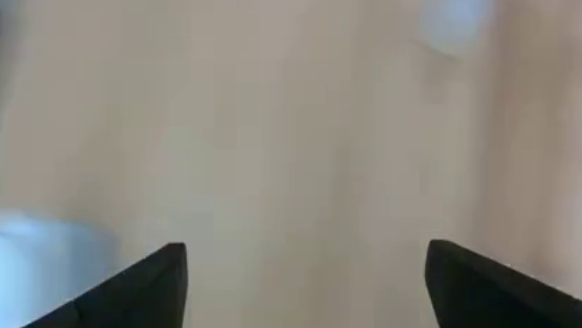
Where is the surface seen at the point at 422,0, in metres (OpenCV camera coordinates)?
(0.118, -0.147, 0.428)

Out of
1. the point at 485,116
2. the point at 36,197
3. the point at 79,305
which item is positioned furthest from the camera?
the point at 485,116

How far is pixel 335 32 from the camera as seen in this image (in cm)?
41.9

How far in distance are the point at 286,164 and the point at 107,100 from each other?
16.6 cm

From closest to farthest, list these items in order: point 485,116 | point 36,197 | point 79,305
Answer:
point 79,305, point 36,197, point 485,116

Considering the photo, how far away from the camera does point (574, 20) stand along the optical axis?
1.414ft

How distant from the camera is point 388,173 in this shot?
395 millimetres

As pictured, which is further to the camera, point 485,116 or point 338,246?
point 485,116

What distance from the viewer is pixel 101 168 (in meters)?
0.38

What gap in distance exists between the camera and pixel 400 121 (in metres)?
0.41

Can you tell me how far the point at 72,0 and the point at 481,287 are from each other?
43.9 cm

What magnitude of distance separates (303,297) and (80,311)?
317 millimetres

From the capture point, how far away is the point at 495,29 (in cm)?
42.6

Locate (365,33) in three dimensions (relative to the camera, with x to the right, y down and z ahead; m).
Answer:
(0.066, -0.115, 0.420)

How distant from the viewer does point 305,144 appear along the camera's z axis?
39.7 cm

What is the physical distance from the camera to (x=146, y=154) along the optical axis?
1.275ft

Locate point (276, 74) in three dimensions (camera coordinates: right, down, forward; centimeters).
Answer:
(-1.4, -7.8, 40.8)

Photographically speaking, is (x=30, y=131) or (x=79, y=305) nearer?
(x=79, y=305)

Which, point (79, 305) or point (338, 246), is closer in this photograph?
point (79, 305)

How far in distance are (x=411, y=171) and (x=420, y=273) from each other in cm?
8.4

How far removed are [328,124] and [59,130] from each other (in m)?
0.23

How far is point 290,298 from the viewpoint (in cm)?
37.0

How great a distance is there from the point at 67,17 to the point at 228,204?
0.23 meters
